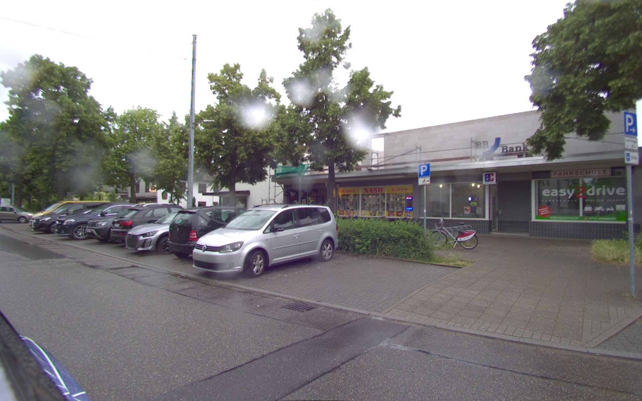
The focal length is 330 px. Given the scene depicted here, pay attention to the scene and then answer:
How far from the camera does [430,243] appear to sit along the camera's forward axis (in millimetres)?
9998

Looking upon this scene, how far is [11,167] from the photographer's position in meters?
40.2

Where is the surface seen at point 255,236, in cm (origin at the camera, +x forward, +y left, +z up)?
(760, 138, -83)

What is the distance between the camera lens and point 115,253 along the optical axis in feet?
38.1

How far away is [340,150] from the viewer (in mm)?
16206

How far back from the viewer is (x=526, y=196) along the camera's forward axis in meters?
18.6

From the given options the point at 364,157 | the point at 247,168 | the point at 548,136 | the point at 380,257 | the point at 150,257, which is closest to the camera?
the point at 380,257

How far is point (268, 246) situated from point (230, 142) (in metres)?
15.6

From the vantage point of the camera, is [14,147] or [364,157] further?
[14,147]

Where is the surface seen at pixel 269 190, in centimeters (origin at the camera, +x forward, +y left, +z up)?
(3515, 492, 85)

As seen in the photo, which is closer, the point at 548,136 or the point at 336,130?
the point at 548,136

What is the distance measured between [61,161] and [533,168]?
32212mm

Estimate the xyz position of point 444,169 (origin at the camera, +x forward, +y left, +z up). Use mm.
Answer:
(18452, -7119, 1590)

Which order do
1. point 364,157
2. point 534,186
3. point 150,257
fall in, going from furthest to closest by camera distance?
point 534,186 → point 364,157 → point 150,257

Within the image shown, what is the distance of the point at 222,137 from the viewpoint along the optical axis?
67.5ft

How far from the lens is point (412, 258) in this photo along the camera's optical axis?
9.81 metres

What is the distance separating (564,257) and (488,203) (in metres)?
8.49

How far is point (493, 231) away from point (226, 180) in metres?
17.4

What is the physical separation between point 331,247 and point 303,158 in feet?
33.8

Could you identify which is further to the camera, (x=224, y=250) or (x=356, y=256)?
(x=356, y=256)

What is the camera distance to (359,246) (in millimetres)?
10582

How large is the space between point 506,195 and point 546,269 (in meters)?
12.3

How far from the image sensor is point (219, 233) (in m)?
8.01
